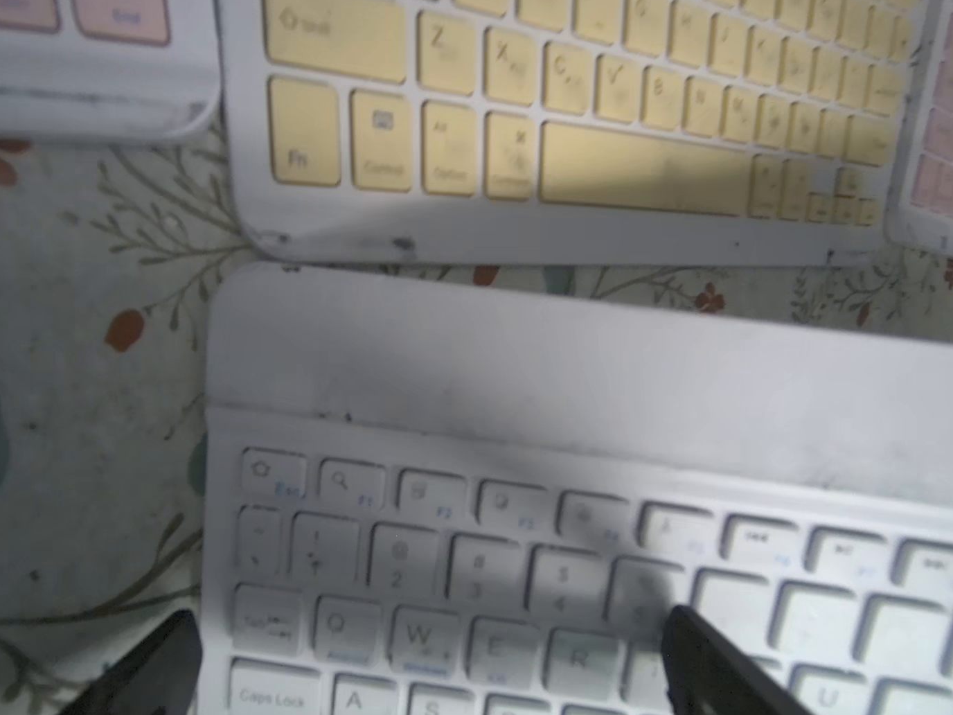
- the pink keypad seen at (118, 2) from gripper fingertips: 12 cm
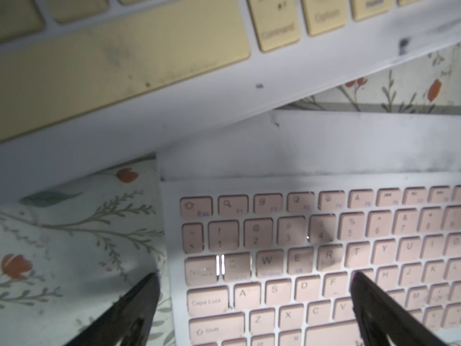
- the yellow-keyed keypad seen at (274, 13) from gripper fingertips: 10 cm
